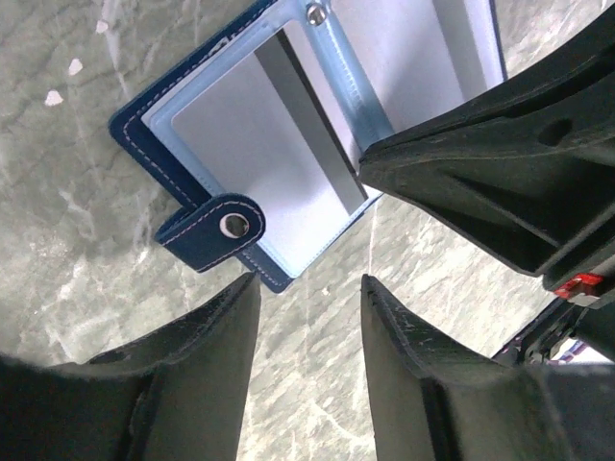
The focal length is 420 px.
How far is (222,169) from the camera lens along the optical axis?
146 mm

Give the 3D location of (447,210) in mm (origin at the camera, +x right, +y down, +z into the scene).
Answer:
(56, -8, 164)

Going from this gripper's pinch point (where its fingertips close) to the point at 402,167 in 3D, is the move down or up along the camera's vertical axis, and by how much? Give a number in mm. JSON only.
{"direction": "up", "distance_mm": 42}

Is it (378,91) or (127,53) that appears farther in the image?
(378,91)

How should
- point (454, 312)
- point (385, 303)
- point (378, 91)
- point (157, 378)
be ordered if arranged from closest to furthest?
point (157, 378) < point (385, 303) < point (378, 91) < point (454, 312)

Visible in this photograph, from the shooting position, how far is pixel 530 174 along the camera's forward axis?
0.433ft

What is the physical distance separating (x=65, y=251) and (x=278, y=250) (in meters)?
0.077

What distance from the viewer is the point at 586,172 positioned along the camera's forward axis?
0.401ft

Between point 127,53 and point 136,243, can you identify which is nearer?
point 127,53

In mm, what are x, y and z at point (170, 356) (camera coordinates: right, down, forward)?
(-25, 23, 77)

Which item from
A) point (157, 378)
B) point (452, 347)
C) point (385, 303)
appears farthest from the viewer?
point (385, 303)

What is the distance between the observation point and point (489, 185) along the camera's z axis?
0.470ft

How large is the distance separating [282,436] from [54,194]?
201 millimetres

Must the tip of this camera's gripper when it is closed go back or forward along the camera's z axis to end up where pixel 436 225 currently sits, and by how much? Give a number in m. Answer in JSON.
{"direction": "forward", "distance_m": 0.093}

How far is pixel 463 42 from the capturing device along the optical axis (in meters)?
0.165

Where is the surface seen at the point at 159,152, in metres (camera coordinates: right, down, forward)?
(-0.046, -0.025, 0.133)

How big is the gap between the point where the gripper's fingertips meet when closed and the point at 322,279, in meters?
0.064

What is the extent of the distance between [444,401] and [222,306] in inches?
2.81

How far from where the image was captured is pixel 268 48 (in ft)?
0.442

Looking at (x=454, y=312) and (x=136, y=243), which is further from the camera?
(x=454, y=312)

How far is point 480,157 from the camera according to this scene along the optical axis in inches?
5.07

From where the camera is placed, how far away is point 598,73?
10.9cm

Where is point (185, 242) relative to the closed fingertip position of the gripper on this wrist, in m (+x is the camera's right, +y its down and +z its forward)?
(-0.042, -0.014, -0.007)

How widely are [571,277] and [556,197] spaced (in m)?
0.028

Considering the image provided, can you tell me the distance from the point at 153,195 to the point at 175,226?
1.5 cm

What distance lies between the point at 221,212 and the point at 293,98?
0.159 ft

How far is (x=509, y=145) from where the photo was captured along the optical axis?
0.119 meters
